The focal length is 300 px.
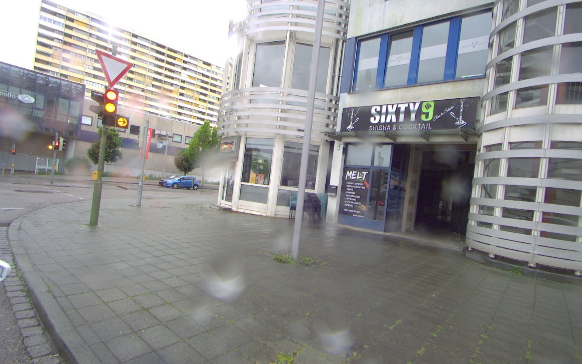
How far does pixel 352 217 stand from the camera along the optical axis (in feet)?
37.2

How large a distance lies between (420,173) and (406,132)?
310cm

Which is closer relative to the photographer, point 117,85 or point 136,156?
point 117,85

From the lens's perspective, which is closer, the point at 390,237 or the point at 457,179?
the point at 390,237

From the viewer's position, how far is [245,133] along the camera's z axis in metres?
13.2

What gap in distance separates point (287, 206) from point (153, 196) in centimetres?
1095

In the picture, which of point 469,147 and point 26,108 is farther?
point 26,108

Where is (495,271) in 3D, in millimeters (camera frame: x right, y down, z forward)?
(4346, 1829, 6299)

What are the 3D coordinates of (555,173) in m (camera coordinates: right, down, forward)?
(5.65, -0.17, 6.38)

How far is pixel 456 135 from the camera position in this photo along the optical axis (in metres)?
9.09

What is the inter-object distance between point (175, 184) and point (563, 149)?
103 feet

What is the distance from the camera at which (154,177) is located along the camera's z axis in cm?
4594

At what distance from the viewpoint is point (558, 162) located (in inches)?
271

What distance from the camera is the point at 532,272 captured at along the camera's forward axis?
19.8 ft

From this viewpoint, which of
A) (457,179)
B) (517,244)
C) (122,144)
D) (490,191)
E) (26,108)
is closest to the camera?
(517,244)

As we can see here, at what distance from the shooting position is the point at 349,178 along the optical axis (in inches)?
456

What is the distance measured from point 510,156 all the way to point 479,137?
229 cm

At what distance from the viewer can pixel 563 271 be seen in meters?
5.86

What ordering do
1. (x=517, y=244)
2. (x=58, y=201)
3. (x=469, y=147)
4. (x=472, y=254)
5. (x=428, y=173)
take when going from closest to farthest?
(x=517, y=244), (x=472, y=254), (x=469, y=147), (x=58, y=201), (x=428, y=173)

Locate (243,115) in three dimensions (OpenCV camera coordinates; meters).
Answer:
(-2.01, -2.67, 12.73)

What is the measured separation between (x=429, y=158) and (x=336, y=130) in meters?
7.42

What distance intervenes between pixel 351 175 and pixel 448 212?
8320 millimetres

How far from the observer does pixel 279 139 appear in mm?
12436
